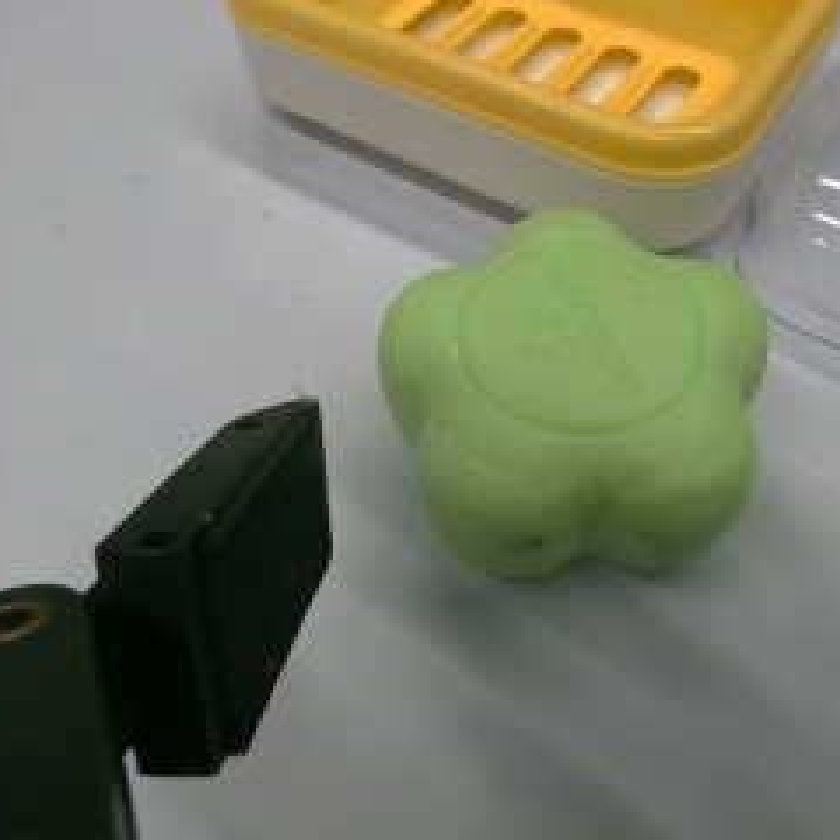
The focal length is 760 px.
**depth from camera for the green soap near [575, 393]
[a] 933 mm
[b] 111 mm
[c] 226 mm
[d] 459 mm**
b

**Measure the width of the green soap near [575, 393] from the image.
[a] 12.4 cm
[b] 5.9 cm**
b

